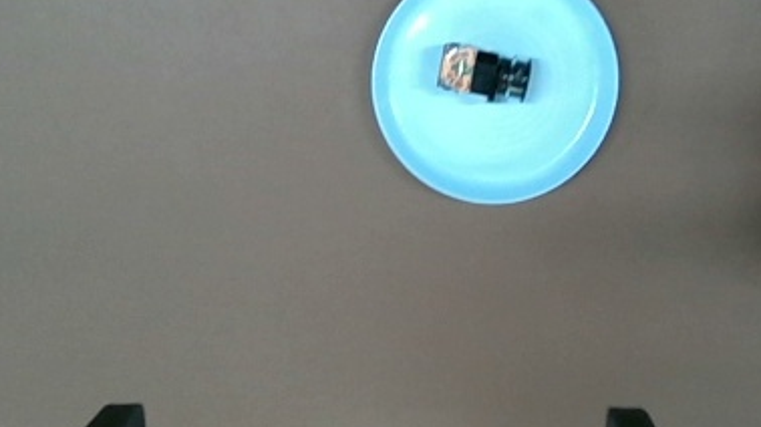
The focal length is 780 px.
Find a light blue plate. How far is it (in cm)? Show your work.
Pixel: (502, 152)
Endpoints: (373, 80), (617, 80)
Span in the image = 617 - 373 = 244 px
True span: about 18.5 cm
Distance from the camera = focal length * true span / span in the image = 780 * 18.5 / 244 = 59.1 cm
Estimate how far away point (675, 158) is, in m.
0.61
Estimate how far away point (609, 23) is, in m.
0.60
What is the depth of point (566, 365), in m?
0.64
